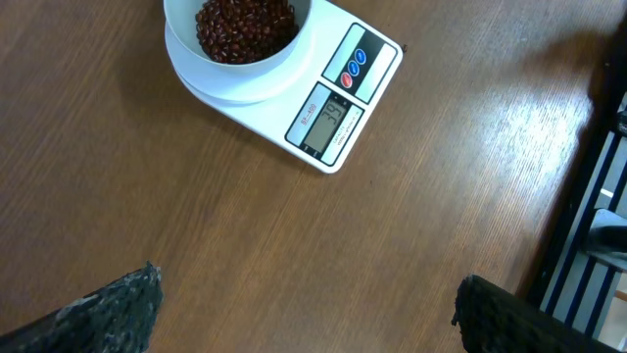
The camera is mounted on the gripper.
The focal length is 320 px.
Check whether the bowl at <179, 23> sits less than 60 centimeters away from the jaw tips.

Yes

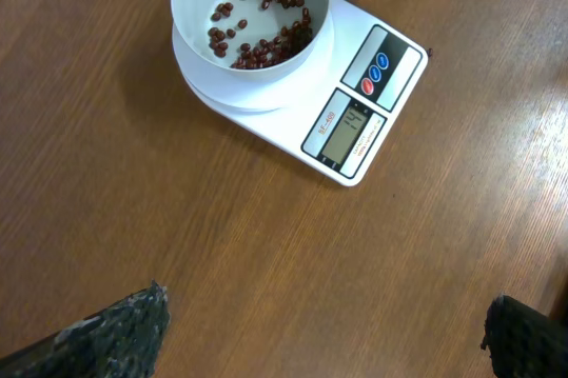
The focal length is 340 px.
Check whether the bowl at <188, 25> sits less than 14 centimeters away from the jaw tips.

No

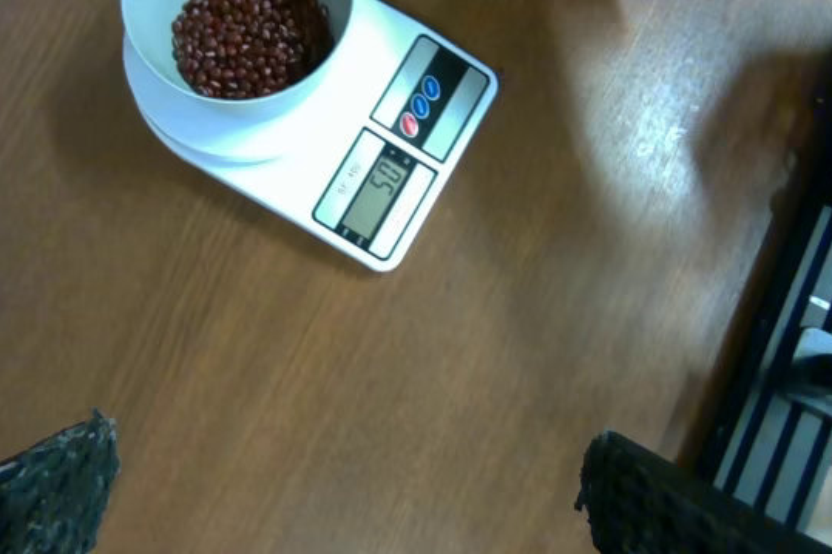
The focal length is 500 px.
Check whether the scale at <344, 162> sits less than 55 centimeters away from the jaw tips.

Yes

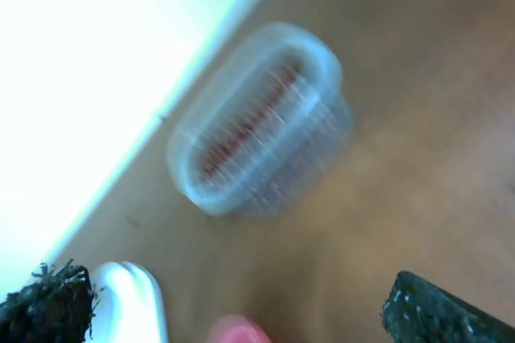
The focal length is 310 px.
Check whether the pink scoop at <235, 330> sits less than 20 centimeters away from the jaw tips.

Yes

